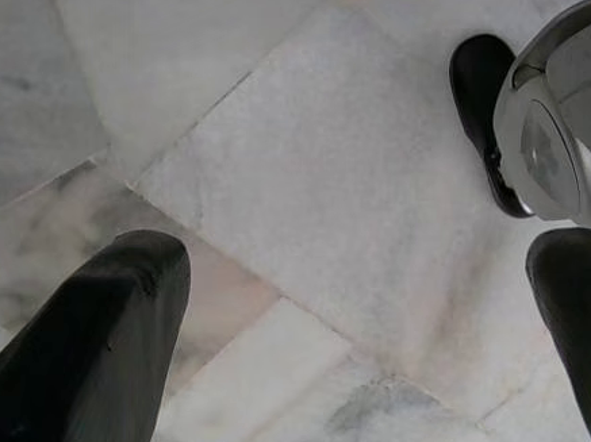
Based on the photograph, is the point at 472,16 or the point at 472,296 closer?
the point at 472,16

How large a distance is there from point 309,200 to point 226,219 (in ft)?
0.333

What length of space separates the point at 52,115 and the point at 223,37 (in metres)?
0.227

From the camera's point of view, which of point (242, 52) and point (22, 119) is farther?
point (22, 119)

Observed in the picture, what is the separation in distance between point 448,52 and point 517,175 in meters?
0.219

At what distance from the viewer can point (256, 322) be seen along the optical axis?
689mm

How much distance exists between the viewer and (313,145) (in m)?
0.610

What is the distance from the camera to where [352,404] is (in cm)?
69.8

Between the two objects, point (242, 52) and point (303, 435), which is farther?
point (303, 435)

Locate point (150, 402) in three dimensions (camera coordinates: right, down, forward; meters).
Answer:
(-0.022, 0.028, 0.086)

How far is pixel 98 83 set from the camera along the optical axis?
0.632m

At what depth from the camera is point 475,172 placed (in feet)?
1.918

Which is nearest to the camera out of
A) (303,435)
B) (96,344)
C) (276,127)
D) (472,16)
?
(96,344)

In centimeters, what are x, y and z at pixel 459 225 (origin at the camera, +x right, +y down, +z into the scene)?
(18.2, 0.5, 60.4)

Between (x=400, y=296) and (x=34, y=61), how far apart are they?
19.57 inches

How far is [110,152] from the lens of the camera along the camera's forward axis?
65.6cm

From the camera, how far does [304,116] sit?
0.602 metres

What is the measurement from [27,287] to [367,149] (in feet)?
1.593

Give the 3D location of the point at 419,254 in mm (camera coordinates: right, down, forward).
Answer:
(142, 39, 623)

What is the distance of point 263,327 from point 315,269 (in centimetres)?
10.6

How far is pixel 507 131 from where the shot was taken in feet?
1.235

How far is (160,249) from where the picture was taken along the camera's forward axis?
0.305 feet

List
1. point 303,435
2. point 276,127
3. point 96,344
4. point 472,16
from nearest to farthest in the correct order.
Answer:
point 96,344
point 472,16
point 276,127
point 303,435
